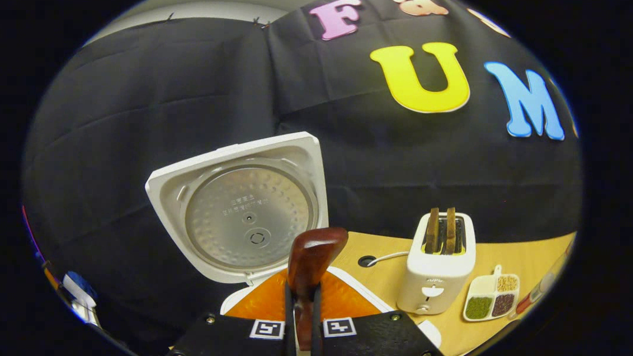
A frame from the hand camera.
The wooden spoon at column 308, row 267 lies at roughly 9 cm from the camera.
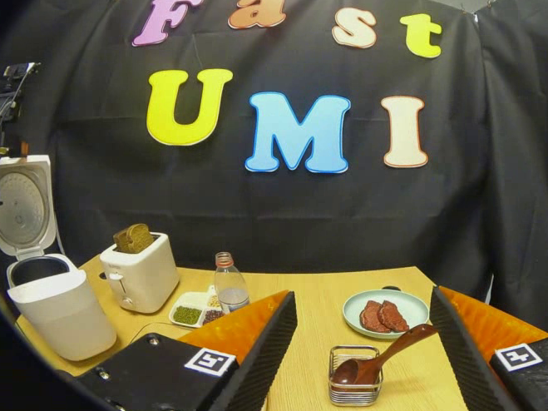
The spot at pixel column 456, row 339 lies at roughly 8 cm from the camera.
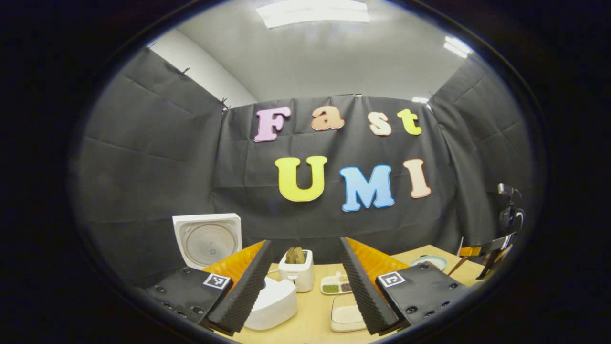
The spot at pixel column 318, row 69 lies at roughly 189 cm from the camera.
